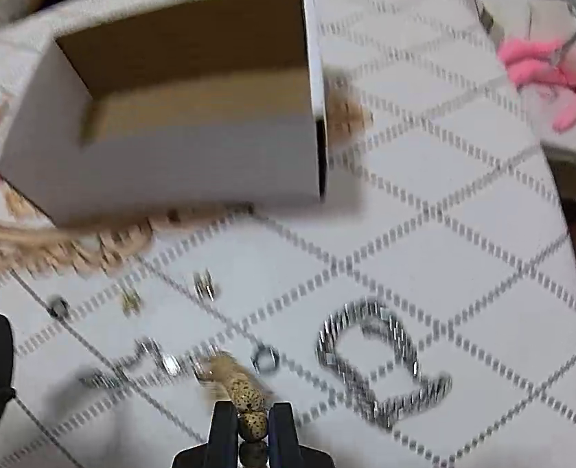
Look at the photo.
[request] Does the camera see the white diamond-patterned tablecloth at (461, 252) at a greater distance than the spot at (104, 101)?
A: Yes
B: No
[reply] B
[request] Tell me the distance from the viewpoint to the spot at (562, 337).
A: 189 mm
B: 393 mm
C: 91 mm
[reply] A
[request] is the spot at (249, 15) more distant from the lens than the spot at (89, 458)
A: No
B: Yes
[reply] B
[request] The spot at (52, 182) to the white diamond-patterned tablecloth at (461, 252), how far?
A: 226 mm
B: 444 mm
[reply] A
